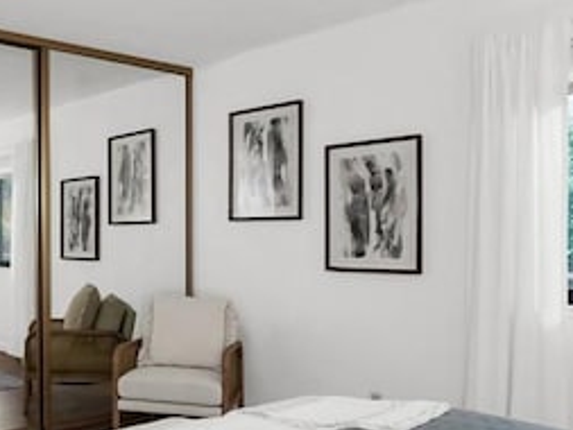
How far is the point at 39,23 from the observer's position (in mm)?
3964

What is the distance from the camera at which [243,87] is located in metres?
4.94

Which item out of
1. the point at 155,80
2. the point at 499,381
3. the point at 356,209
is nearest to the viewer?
the point at 499,381

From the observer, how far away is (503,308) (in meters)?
3.65

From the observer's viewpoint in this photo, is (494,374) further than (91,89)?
No

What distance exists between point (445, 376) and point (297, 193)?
139cm

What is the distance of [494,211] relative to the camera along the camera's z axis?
3.71 m

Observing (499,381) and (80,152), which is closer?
(499,381)

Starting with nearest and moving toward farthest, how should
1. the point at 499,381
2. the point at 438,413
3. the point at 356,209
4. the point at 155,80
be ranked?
1. the point at 438,413
2. the point at 499,381
3. the point at 356,209
4. the point at 155,80

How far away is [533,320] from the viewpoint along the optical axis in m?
3.57

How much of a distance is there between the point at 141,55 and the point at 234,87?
2.24 feet

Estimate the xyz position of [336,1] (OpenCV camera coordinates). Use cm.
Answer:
(24, -115, 398)

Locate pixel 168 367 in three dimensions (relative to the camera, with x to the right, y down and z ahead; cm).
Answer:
(-75, 96, 437)

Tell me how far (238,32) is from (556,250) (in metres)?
2.17

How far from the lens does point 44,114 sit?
426 centimetres

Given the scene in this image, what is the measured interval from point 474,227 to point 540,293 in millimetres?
432

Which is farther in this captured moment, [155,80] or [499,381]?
[155,80]

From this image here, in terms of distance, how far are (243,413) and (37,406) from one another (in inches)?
98.5

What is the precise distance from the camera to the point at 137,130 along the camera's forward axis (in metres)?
4.93

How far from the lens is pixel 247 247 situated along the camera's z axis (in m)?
4.85

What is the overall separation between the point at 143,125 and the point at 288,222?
127 cm

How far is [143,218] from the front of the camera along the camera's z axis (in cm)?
487

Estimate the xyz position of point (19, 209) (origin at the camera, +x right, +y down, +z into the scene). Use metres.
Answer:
(-1.67, -0.04, 4.19)
